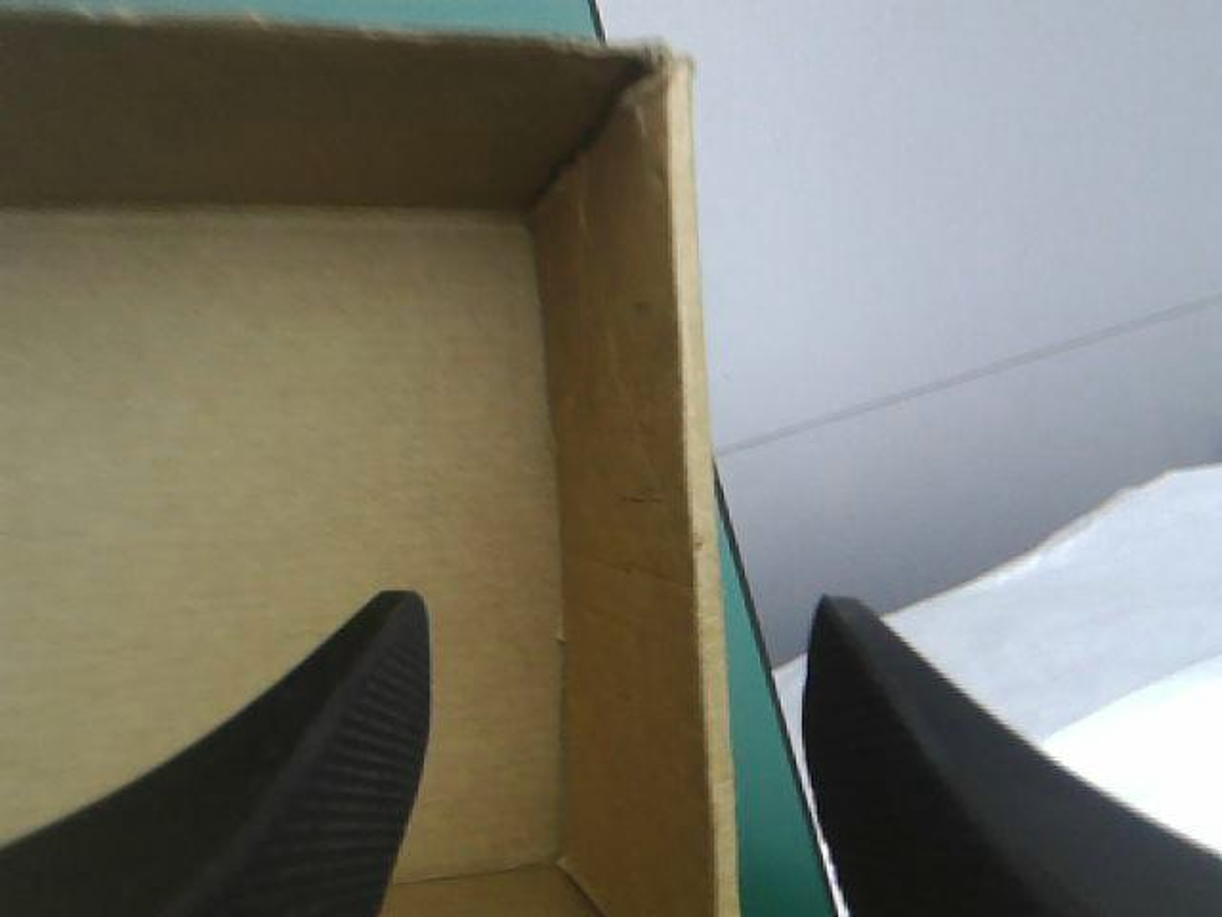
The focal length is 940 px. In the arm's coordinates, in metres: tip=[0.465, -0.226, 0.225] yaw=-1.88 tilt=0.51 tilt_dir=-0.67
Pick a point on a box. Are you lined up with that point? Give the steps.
Box: pixel (350, 295)
Going straight down, the gripper lands at: (521, 592)
Error right in the image ~ -0.044 m
Error up in the image ~ 0.071 m
Image right, in the arm's axes = (cos(yaw), sin(yaw)) = (cos(-1.88), sin(-1.88)) = (-0.304, -0.953)
Image up, in the arm's axes = (-sin(yaw), cos(yaw)) = (0.953, -0.304)
Move = error right * image right + error up * image up = -0.044 * (-0.304, -0.953) + 0.071 * (0.953, -0.304) = (0.081, 0.020) m
New position = tip + move = (0.465, -0.226) + (0.081, 0.020) = (0.546, -0.206) m
Length of the move = sqrt(0.081**2 + 0.020**2) = 0.083 m
Lined up (within 0.02 m)? 0.083 >= 0.02, so no
